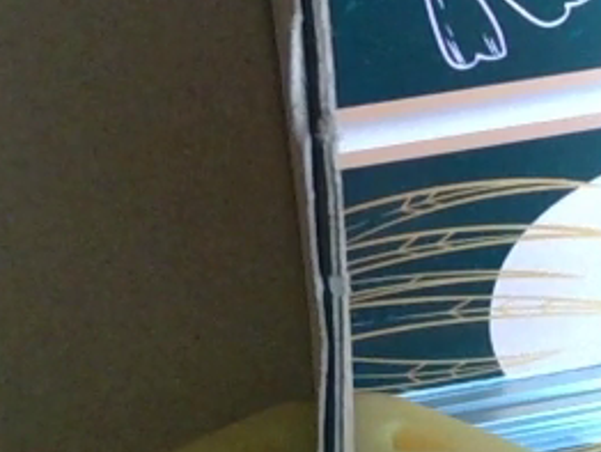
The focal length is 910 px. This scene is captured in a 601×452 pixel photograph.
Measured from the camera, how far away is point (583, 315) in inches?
25.33

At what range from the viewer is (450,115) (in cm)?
52.1

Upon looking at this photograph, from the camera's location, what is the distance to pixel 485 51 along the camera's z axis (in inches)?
19.46

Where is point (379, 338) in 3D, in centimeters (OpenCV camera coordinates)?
(5.5, 7.6, 63.6)

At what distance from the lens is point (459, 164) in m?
0.544

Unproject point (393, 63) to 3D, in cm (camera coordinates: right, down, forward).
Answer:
(5.1, -9.0, 49.3)

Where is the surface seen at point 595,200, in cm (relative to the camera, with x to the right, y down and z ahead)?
(18.8, -1.7, 57.6)

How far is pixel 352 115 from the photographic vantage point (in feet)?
1.682

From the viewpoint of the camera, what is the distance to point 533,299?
0.628 meters

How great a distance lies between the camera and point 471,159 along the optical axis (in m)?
0.543

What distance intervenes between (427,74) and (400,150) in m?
0.053

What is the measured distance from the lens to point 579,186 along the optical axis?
56.6 cm

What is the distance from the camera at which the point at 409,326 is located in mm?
631
